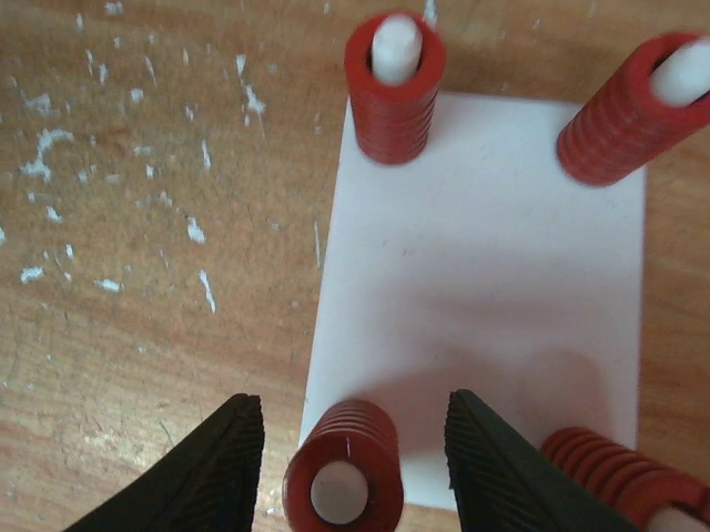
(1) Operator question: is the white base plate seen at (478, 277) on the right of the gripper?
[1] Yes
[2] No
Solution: 1
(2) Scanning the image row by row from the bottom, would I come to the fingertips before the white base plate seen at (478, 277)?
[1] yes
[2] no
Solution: 1
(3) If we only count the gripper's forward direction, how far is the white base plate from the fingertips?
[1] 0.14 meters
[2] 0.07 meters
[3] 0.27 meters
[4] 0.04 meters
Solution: 2
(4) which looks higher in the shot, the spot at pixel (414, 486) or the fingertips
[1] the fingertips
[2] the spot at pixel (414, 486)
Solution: 1
